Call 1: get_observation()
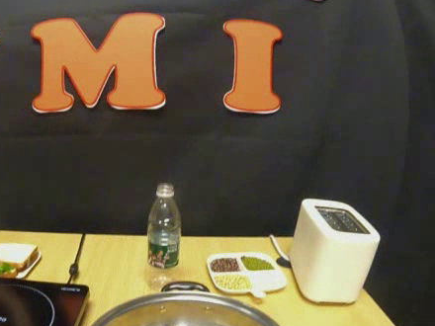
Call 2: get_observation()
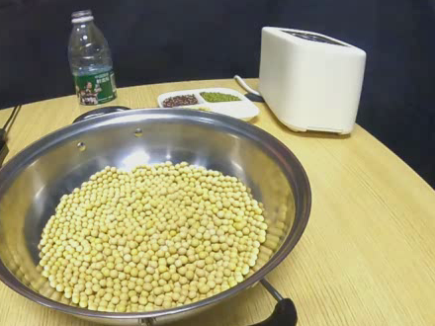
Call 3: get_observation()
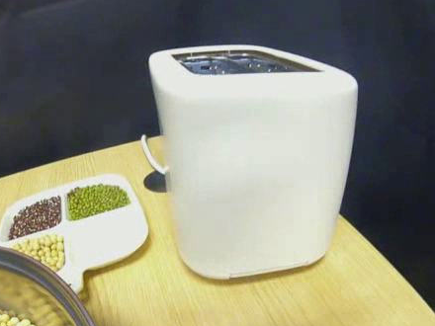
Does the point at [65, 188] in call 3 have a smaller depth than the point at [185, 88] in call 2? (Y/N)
Y.
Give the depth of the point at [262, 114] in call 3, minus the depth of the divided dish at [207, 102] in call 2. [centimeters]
-38.6 cm.
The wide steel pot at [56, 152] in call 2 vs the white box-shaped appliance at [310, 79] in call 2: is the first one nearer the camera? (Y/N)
Y.
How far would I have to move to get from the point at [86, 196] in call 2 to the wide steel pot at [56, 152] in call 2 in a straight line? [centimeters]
5.7 cm.
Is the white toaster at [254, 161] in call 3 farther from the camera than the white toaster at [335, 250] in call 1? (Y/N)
N.
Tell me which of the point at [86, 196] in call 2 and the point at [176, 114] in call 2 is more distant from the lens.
The point at [176, 114] in call 2.
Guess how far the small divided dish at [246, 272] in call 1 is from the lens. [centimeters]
60.3 cm.
